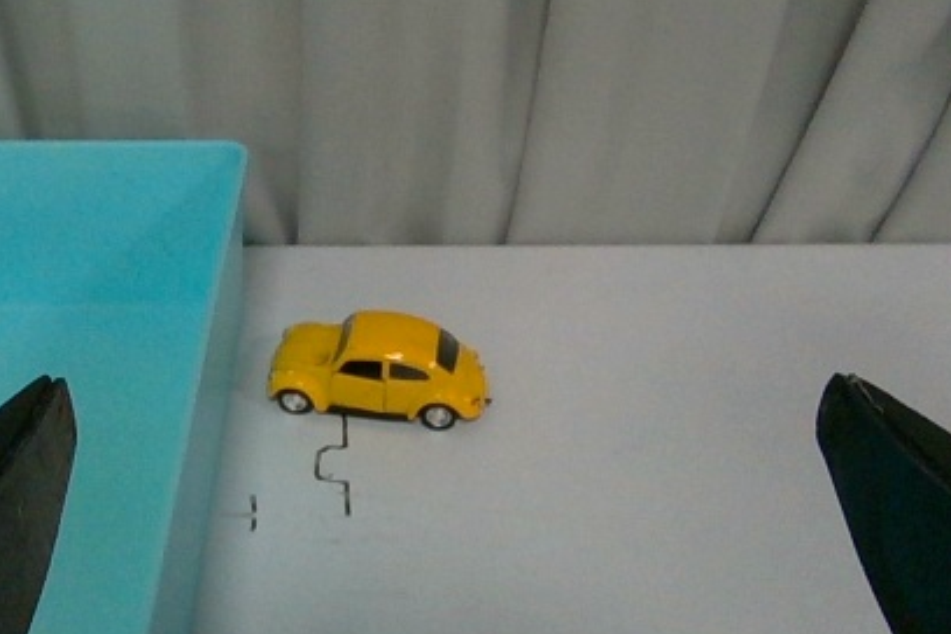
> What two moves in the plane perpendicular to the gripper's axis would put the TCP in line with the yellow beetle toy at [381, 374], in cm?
The alignment correction needed for the yellow beetle toy at [381, 374] in the gripper's own frame is 0.7 centimeters right and 22.2 centimeters down.
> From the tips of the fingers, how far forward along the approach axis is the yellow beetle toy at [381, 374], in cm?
The forward distance from the fingertips along the gripper's pointing direction to the yellow beetle toy at [381, 374] is 25.4 centimeters.
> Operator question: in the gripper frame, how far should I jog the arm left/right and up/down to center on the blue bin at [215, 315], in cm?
To center the blue bin at [215, 315] on the tool axis, the gripper moves 6.0 centimeters left and 15.5 centimeters down.
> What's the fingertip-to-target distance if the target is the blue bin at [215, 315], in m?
Distance from the claw tips to the blue bin at [215, 315] is estimated at 0.269 meters.
